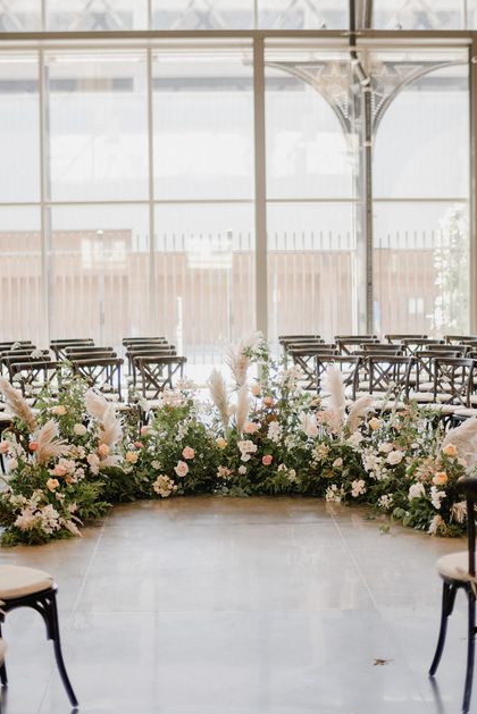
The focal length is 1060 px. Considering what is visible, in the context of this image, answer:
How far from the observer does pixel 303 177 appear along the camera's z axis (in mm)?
14102

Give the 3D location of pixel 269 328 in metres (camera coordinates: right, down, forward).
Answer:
(0.42, -0.38, 14.06)

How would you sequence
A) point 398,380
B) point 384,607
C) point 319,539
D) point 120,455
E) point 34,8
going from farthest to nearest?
1. point 34,8
2. point 398,380
3. point 120,455
4. point 319,539
5. point 384,607

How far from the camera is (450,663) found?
3720 mm

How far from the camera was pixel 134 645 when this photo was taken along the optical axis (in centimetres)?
398

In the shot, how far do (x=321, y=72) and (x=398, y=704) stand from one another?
11.8m

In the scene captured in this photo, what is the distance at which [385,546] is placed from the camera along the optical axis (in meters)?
5.51

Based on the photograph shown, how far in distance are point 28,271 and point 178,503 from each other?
7.89 m

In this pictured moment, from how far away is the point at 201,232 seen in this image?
45.9ft

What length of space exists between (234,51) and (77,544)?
9.80m

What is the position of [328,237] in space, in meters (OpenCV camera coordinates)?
(1.21, -1.59, 14.12)

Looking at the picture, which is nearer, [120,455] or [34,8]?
[120,455]

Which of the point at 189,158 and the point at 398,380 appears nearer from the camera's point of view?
the point at 398,380

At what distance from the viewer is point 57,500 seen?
5.90 metres

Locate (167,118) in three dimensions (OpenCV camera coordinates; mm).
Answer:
(-938, -3154, 14008)

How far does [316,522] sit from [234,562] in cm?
103

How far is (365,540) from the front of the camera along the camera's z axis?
565 centimetres

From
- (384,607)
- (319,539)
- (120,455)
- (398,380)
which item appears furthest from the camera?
(398,380)

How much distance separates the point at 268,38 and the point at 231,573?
10.3m

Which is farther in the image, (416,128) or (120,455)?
(416,128)

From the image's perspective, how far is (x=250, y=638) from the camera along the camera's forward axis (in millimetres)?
4040

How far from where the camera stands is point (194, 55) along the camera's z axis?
14.0 meters

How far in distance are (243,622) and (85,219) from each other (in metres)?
10.3
